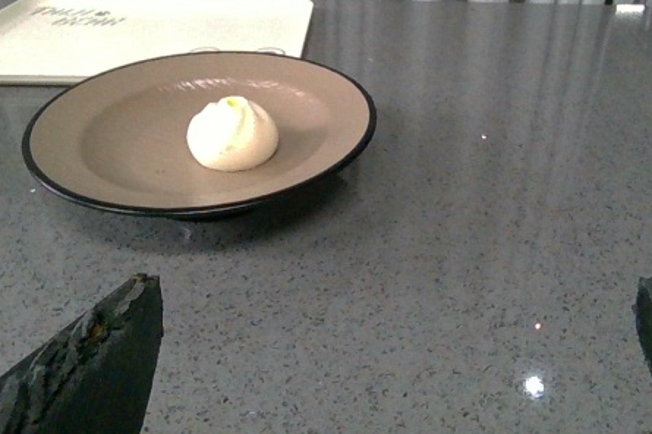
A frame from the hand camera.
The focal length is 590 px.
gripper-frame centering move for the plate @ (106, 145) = left: 163 millimeters and down: 114 millimeters
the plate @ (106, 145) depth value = 385 millimeters
